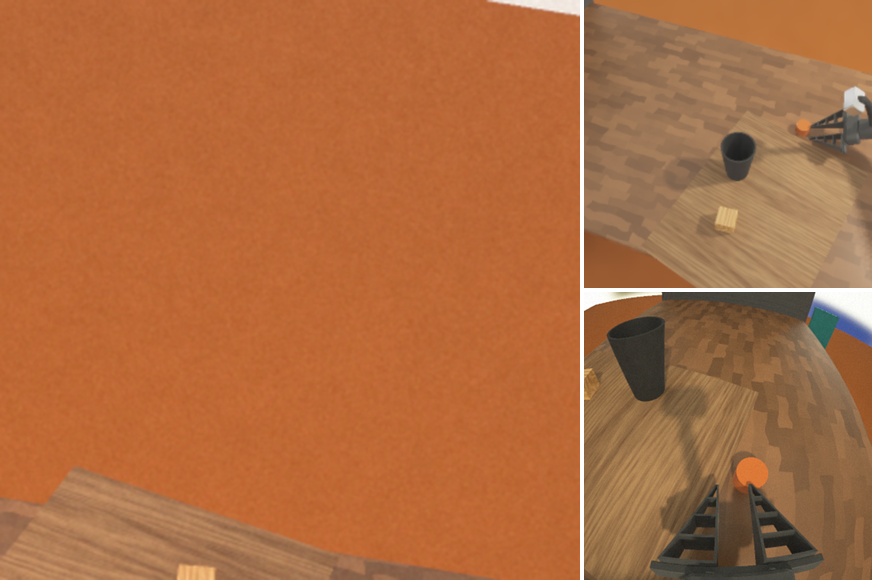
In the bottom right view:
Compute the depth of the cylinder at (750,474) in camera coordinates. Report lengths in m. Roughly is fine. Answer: Estimated at 0.16 metres.
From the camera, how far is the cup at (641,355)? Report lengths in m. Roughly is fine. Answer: Depth: 0.15 metres.
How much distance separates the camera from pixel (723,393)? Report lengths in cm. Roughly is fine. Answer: That's 24 centimetres.
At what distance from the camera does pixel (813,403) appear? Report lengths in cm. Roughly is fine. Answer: Roughly 26 centimetres from the viewpoint.
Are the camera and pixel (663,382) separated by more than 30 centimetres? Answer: No
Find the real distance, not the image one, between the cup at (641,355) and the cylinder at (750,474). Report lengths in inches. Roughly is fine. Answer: Estimated: 6 inches.
